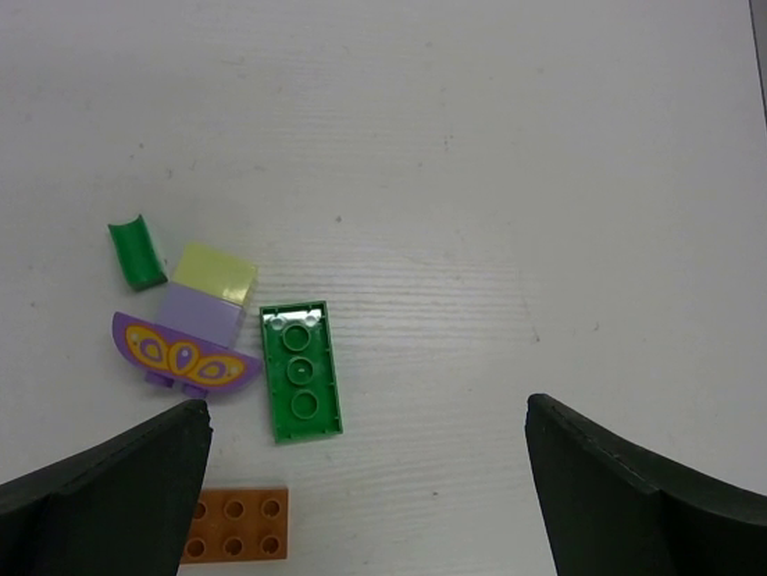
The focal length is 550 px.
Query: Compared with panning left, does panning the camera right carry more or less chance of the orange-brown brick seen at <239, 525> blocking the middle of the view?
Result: Less.
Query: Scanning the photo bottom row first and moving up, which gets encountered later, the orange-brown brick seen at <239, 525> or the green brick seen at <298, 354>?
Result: The green brick.
